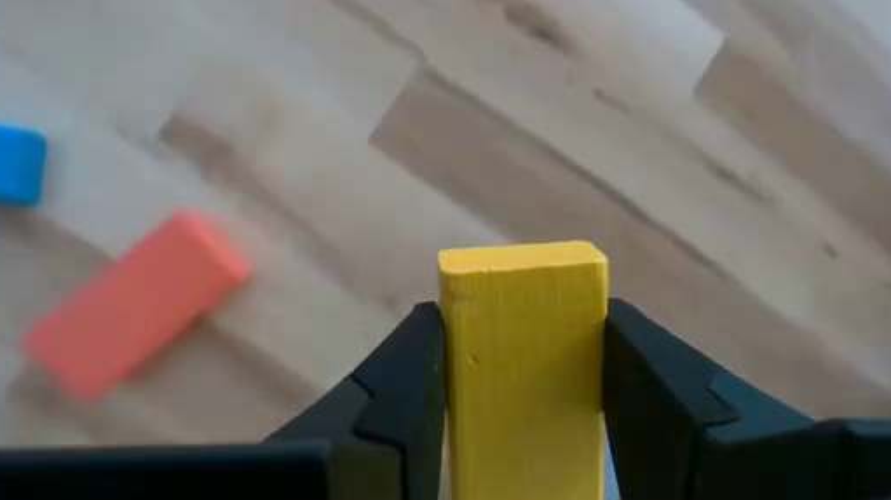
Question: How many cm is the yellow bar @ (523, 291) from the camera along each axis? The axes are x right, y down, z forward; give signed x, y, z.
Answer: (1.0, 1.0, 9.3)

